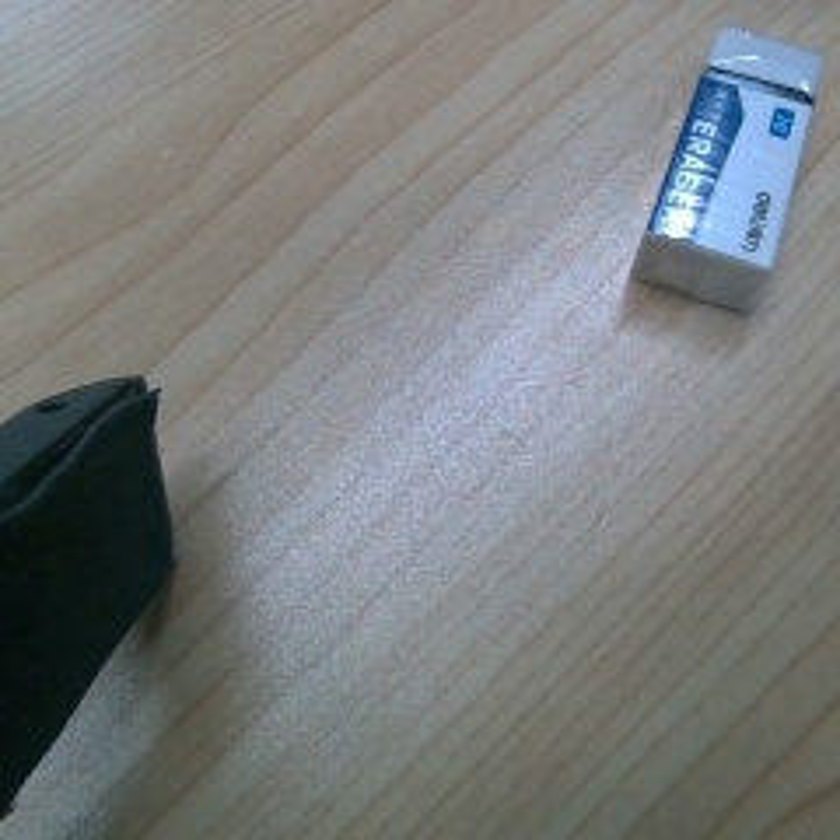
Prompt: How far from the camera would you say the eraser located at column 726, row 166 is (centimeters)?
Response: about 10.6 centimeters

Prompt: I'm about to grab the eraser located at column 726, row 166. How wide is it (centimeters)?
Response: about 1.7 centimeters

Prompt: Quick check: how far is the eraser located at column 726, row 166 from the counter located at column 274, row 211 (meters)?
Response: about 0.067 meters

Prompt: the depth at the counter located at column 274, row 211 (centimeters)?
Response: about 11.6 centimeters

